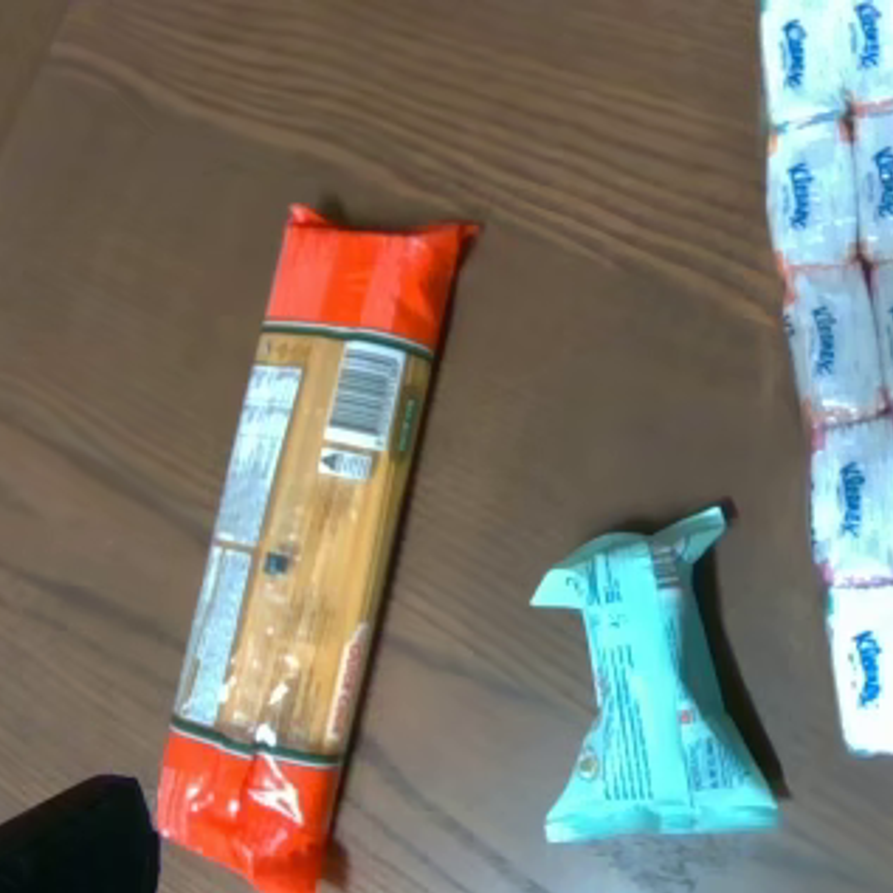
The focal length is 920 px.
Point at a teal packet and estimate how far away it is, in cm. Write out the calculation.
Location: (646, 691)
Edge pixels: (643, 535), (663, 833)
Span in pixels = √((663 − 643)² + (833 − 535)²) = 299 px
Real span ≈ 11.1 cm
Depth = focal length × real span / span in pixels = 920 × 11.1 / 299 = 34.2 cm
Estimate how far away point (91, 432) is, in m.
0.471
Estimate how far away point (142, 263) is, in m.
0.476
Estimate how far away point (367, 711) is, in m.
0.407
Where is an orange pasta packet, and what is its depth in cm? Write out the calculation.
Location: (308, 536)
Edge pixels: (230, 866), (379, 229)
Span in pixels = √((379 − 230)² + (866 − 229)²) = 654 px
Real span ≈ 27.7 cm
Depth = focal length × real span / span in pixels = 920 × 27.7 / 654 = 39.0 cm
